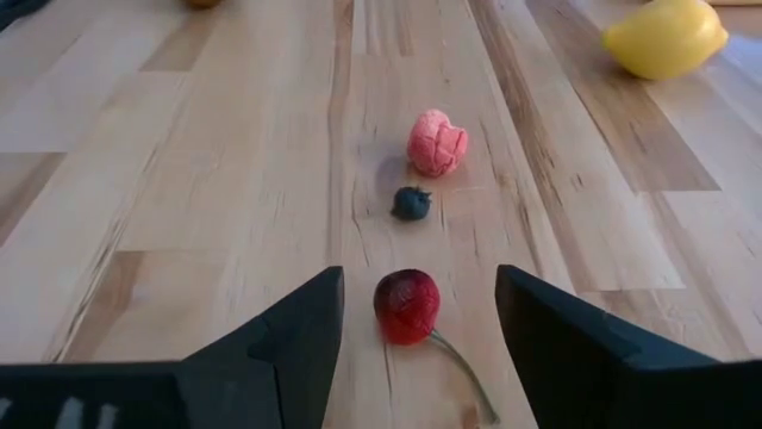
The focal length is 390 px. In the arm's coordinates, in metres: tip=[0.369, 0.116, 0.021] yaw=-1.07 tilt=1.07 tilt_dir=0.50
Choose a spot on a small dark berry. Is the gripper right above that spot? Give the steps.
Small dark berry: pixel (412, 204)
Spot straight below the gripper: (422, 315)
Gap right in the picture ≈ -0.001 m
Gap up in the picture ≈ 0.052 m
Picture right, in the arm's axes = (cos(yaw), sin(yaw)) = (cos(-1.07), sin(-1.07)) = (0.480, -0.877)
Picture up, in the arm's axes = (-sin(yaw), cos(yaw)) = (0.877, 0.480)
Move = gap right × picture right + gap up × picture up = -0.001 × (0.480, -0.877) + 0.052 × (0.877, 0.480) = (0.045, 0.026) m
Goal = tip + move = (0.369, 0.116) + (0.045, 0.026) = (0.414, 0.142) m
Distance to move = √(0.045² + 0.026²) = 0.052 m
Lined up (within 0.02 m)? 0.052 ≥ 0.02, so no
